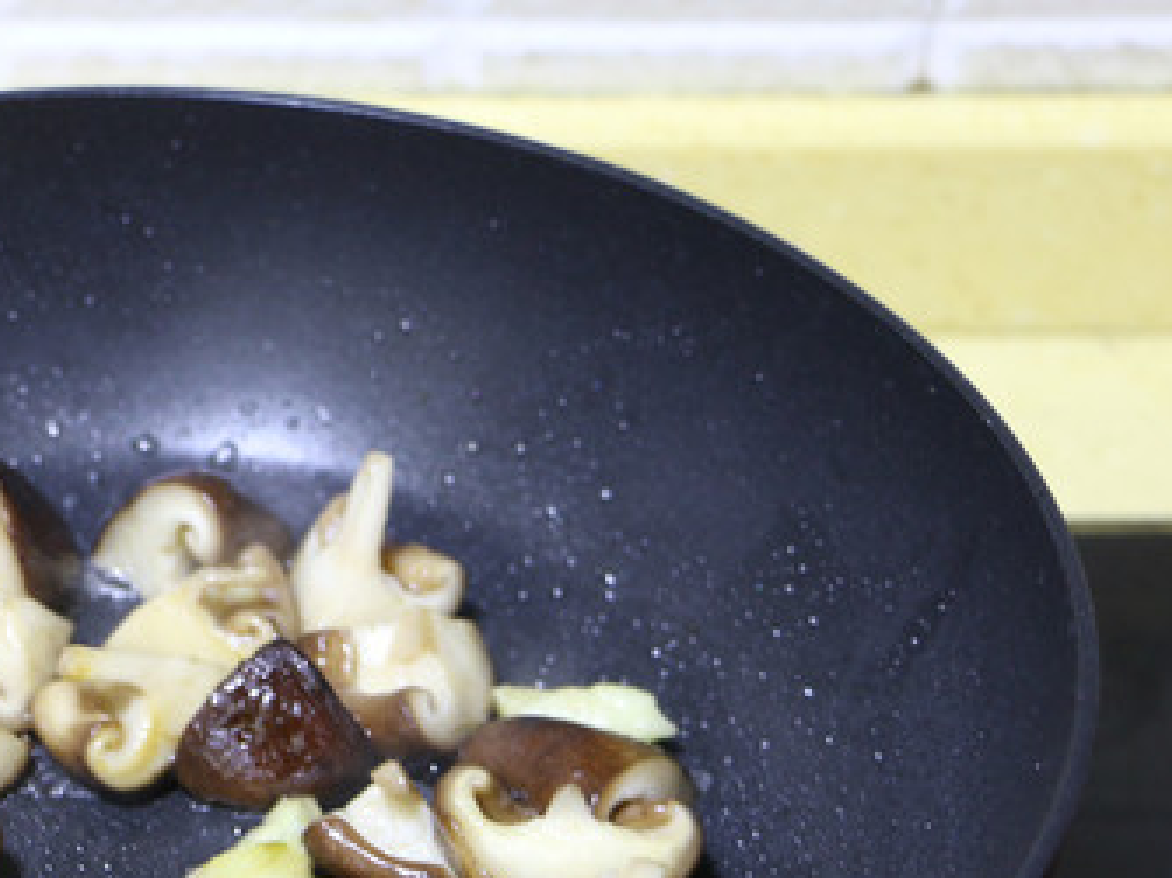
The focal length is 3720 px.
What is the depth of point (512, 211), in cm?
65.3
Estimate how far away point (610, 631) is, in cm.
65.4
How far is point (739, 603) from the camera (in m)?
0.641
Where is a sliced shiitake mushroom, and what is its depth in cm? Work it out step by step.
Location: (565, 813)
Edges: (435, 809), (697, 820)
Apparent span = √((697 - 435)² + (820 - 809)²) = 262 px
True span ≈ 4.2 cm
Distance = focal length · true span / apparent span = 3720 · 4.2 / 262 = 59.6 cm
